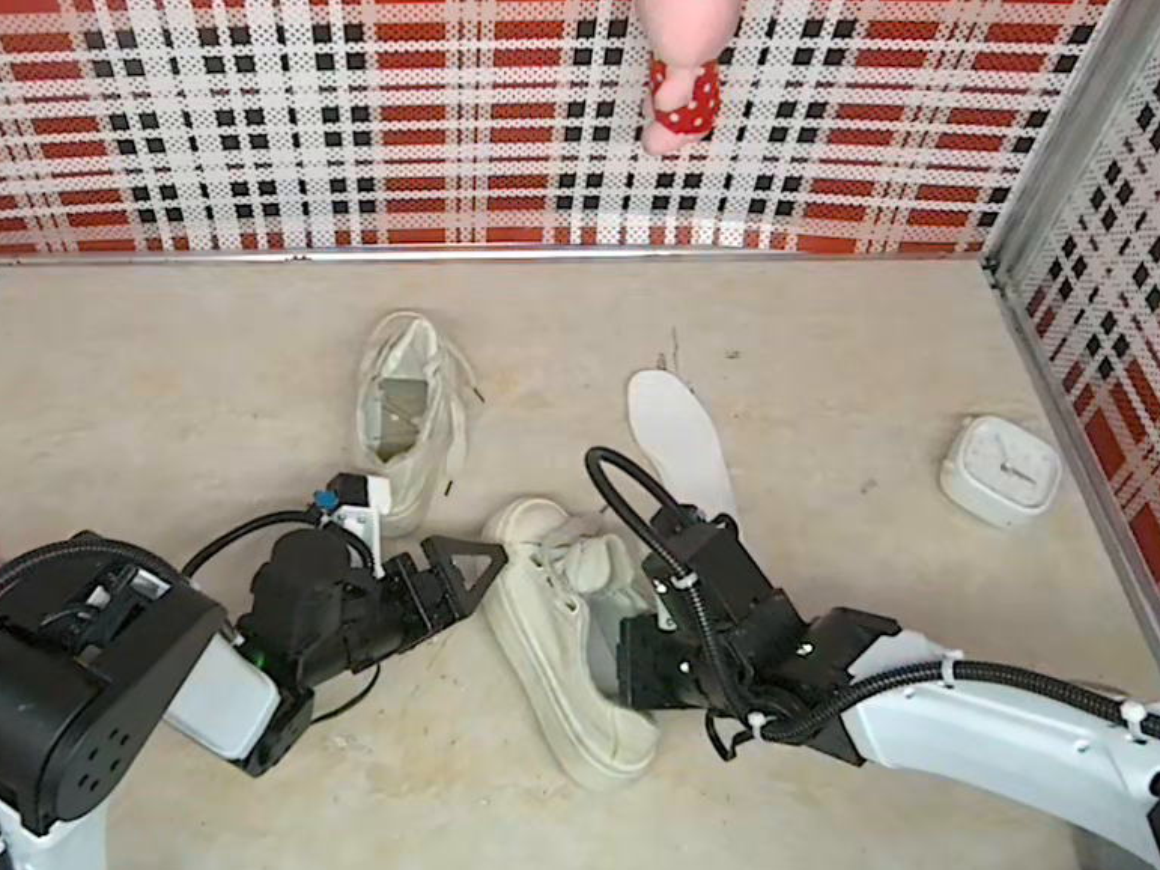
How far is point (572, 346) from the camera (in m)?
1.160
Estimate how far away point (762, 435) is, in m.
1.095
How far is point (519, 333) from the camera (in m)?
1.167
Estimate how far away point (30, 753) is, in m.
0.498
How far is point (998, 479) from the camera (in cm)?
101.4
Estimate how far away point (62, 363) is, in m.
1.160
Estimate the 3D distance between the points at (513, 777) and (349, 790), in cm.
13.0
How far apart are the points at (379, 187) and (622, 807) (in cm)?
69.5
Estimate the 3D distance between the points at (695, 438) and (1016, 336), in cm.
43.4
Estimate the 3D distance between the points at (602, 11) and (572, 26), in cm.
3.1
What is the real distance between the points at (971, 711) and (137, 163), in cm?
96.1
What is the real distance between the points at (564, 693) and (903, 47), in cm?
71.2
